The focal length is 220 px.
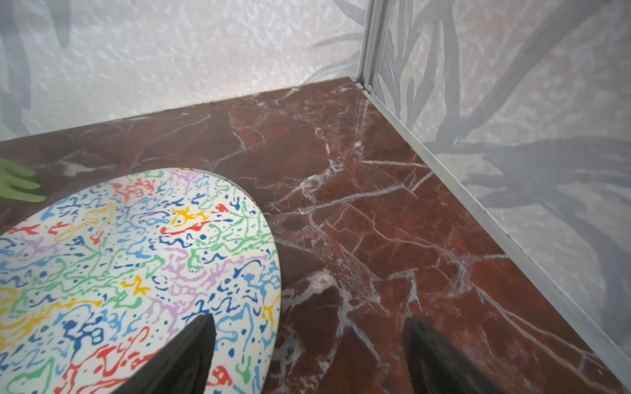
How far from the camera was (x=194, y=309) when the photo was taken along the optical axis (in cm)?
15.4

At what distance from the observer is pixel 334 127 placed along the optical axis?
0.325 meters

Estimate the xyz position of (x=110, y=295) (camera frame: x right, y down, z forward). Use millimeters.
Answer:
(-145, 66, 162)

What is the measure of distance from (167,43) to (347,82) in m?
0.295

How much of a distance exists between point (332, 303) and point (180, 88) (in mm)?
404

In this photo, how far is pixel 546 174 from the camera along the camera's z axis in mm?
223

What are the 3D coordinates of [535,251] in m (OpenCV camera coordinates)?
(0.253, 0.055, 0.245)

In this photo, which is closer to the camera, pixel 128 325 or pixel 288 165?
pixel 128 325

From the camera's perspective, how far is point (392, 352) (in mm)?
164

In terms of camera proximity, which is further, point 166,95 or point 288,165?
point 166,95

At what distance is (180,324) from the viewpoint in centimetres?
14.9

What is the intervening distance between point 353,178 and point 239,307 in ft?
0.584

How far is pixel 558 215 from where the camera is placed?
0.221 metres

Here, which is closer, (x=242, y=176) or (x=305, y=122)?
(x=242, y=176)

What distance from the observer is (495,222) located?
280mm

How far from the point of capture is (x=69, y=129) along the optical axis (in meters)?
0.338

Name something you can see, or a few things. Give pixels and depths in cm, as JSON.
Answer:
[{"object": "plate", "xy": [136, 266], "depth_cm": 17.5}]

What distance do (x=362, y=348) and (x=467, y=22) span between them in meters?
0.346
